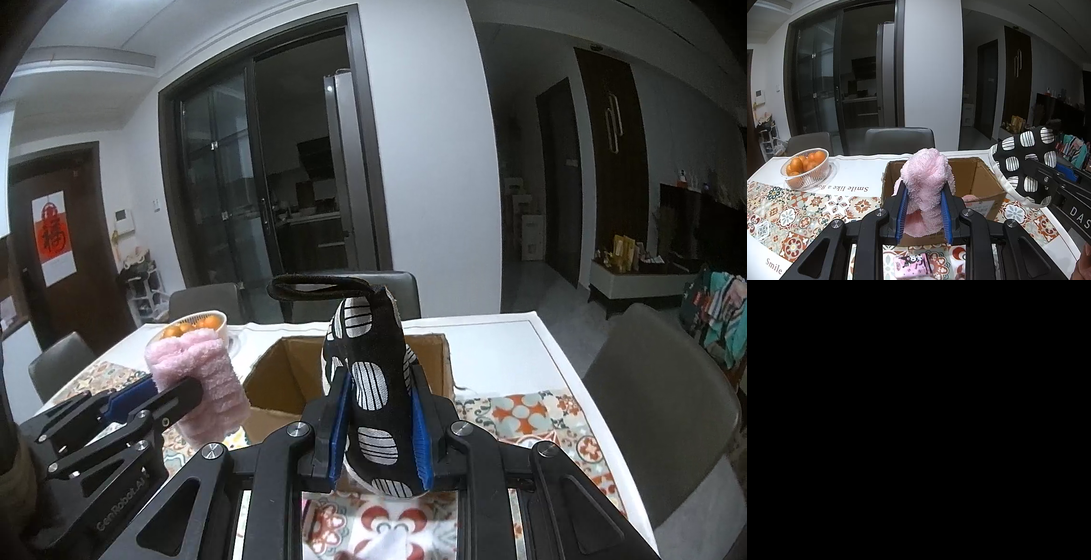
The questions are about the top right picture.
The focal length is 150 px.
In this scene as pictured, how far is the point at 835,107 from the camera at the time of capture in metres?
1.453

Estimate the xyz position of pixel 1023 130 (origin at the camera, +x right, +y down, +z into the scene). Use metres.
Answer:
(1.811, -0.180, 2.097)

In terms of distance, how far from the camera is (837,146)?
1.656 meters

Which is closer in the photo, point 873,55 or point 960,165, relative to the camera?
point 960,165

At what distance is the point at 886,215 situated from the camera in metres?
0.072

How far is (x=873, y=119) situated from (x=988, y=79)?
8.960 feet

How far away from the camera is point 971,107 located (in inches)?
135.98

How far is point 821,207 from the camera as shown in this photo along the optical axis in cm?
36.1

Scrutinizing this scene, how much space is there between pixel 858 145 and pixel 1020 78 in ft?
10.473

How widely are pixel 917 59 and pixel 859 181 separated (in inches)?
47.55

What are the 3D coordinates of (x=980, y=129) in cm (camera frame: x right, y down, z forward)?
(145.5, -25.4, 330.8)

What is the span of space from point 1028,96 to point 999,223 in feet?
9.982

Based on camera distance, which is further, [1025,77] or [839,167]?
[1025,77]

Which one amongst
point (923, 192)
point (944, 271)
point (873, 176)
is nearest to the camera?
point (923, 192)

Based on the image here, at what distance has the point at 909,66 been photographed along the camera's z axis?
1285 millimetres

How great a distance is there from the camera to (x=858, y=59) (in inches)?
117.19

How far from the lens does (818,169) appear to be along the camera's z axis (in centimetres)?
45.9

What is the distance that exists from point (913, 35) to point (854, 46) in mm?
2553

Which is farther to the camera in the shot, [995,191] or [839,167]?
[839,167]

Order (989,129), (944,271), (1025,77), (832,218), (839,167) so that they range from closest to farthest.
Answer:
(944,271), (832,218), (839,167), (1025,77), (989,129)

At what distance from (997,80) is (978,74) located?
93.3cm

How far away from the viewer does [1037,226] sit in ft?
0.856

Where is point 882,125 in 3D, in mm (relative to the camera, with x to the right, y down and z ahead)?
(-441, -183, 1745)
